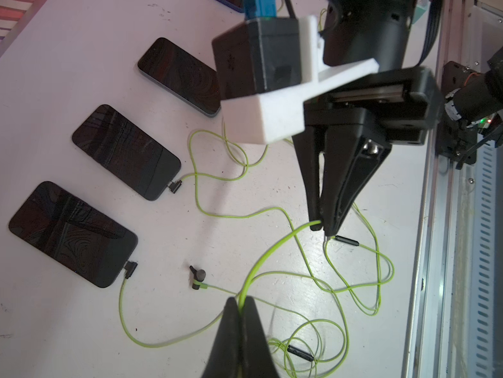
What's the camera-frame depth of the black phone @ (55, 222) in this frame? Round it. The distance between the lens and the black phone @ (55, 222) is 11 inches.
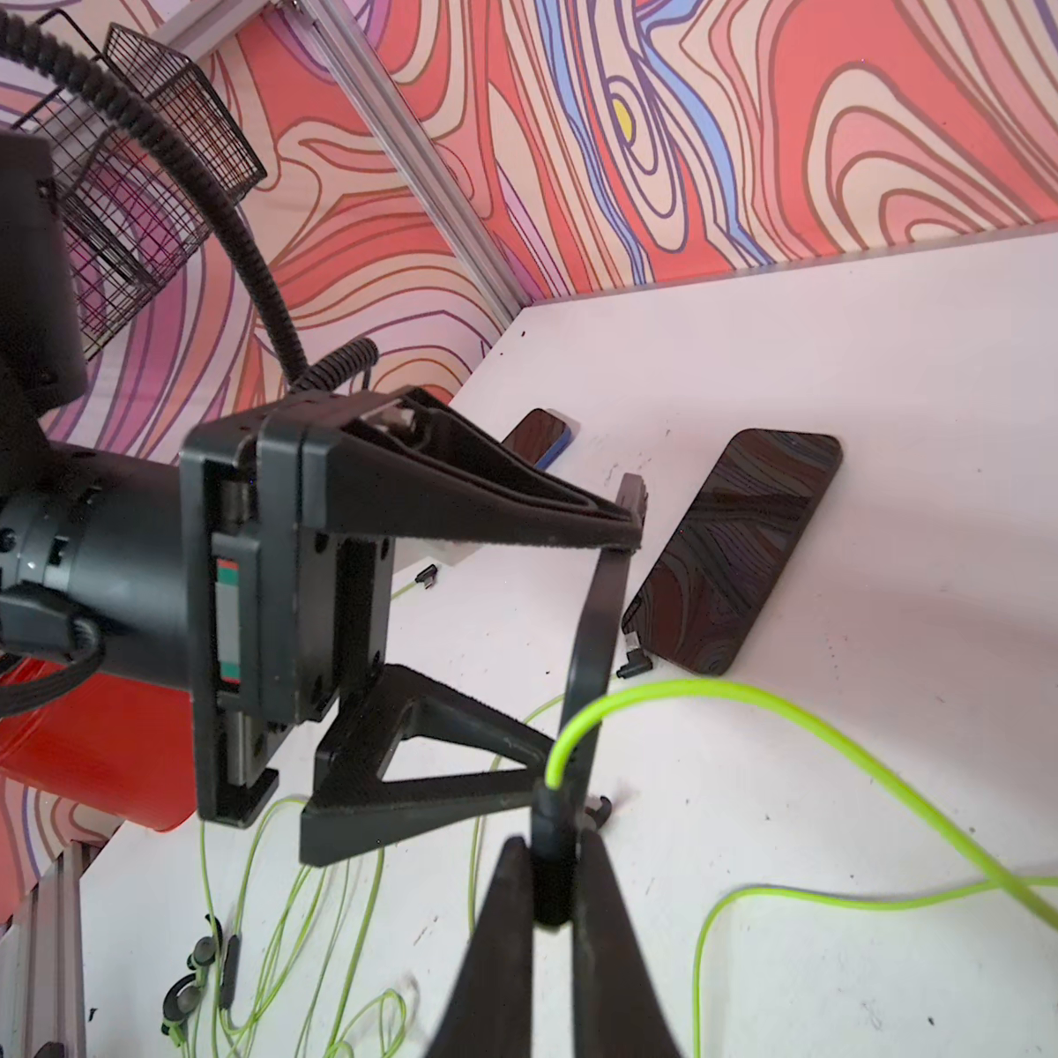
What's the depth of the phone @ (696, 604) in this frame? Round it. The distance between the lens and the phone @ (696, 604) is 13 inches.
